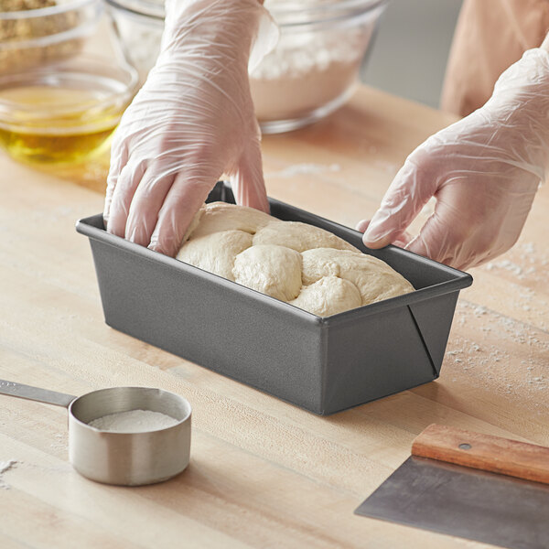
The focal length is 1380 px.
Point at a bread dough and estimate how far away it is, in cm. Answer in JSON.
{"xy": [287, 261], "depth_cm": 90.5}
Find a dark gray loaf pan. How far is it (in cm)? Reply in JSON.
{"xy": [282, 326], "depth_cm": 85.4}
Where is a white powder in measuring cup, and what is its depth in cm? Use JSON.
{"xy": [134, 422], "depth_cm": 81.8}
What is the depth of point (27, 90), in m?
1.301
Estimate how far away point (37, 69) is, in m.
1.347
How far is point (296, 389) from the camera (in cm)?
87.6
